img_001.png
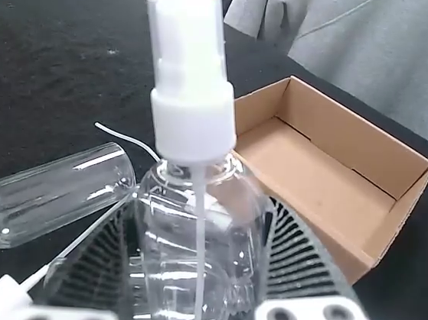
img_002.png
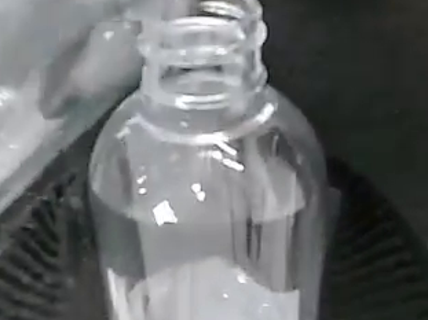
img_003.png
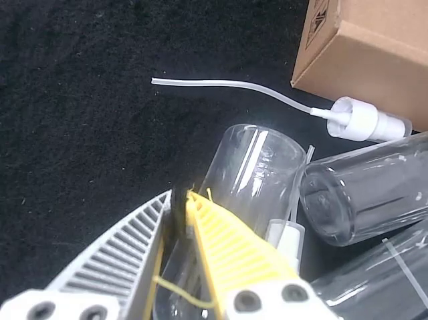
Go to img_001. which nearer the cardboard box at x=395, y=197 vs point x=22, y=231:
point x=22, y=231
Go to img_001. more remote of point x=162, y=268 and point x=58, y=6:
point x=58, y=6
